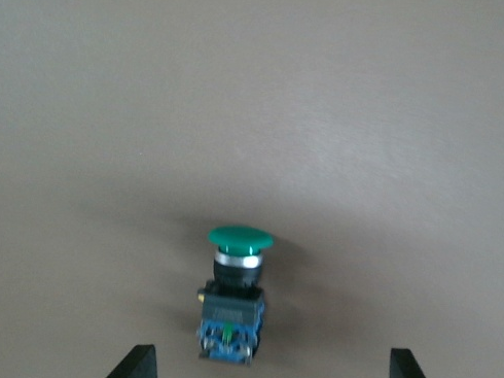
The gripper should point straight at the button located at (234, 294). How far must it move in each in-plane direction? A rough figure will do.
Jog 1 inch left and 0 inches up.
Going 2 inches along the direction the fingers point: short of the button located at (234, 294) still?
yes
